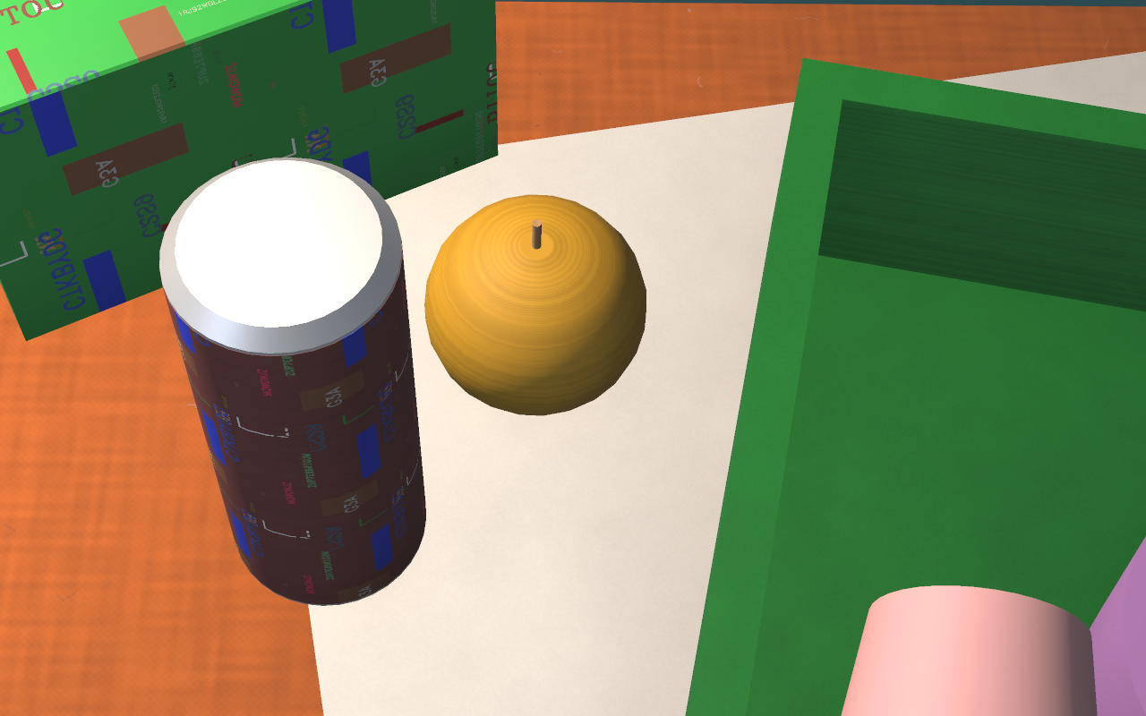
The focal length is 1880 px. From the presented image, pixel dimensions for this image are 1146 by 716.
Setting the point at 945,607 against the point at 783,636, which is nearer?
the point at 945,607

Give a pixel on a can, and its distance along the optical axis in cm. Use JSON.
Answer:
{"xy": [302, 372], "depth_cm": 40.6}

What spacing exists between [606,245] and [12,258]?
0.541 feet

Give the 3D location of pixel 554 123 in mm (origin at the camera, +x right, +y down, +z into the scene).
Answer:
(-6, -75, 604)

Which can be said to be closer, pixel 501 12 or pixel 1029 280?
pixel 1029 280

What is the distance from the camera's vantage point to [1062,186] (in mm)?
524

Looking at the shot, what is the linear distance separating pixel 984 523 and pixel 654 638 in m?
0.099

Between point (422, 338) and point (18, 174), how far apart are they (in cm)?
12.6

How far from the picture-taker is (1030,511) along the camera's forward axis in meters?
0.526

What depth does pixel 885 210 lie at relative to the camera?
0.548 metres

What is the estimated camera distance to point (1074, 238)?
54.2cm

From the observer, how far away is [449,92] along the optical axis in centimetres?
55.6

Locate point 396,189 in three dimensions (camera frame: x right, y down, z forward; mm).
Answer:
(-55, -52, 581)

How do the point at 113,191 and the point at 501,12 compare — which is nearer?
the point at 113,191

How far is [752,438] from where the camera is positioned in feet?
1.488

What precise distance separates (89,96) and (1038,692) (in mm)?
278

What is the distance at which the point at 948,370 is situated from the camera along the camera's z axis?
55.1cm

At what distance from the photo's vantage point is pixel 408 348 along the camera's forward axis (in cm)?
44.1
